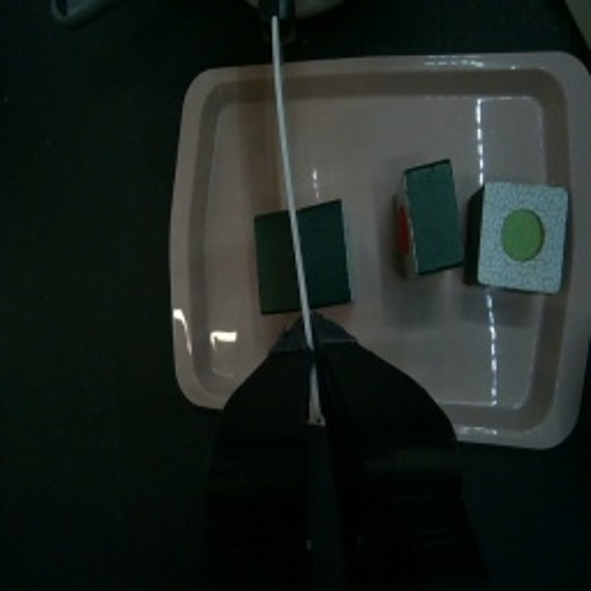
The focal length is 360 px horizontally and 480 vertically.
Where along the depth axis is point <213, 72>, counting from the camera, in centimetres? approx. 22.8 centimetres
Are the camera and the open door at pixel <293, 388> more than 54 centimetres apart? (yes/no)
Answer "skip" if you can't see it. skip
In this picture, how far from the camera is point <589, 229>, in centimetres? approx. 18.3 centimetres
